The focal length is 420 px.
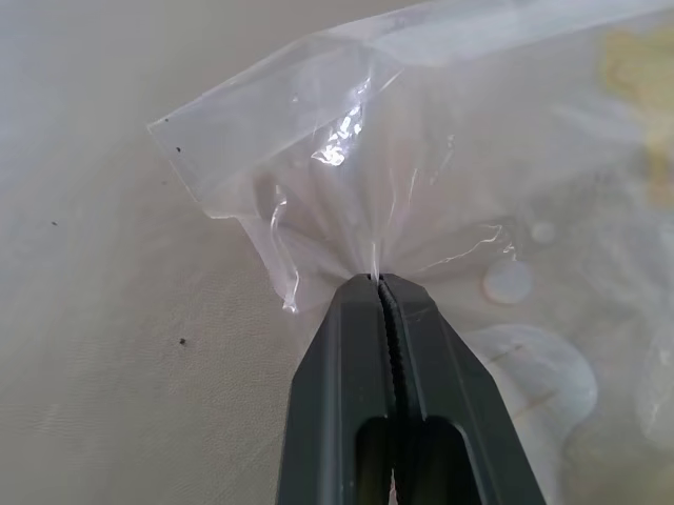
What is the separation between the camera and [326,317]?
7.9cm

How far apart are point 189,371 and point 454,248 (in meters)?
0.081

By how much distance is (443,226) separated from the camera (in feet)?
0.363

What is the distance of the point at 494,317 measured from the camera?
104 millimetres

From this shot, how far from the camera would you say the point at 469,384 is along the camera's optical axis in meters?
0.062

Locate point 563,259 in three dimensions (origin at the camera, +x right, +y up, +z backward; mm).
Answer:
(59, -1, -107)

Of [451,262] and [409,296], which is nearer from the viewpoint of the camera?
[409,296]

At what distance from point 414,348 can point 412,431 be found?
0.012 meters

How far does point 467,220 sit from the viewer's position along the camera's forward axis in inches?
4.35

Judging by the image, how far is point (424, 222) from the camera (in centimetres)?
11.1

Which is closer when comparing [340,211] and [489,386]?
[489,386]

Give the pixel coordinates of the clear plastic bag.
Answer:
(421,159)

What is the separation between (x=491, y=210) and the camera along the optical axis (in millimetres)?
111

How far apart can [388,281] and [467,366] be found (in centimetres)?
2.7

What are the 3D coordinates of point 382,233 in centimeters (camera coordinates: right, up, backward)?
(1.1, 0.6, -10.5)

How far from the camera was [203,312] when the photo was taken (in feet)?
0.398

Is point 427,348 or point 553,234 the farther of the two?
point 553,234
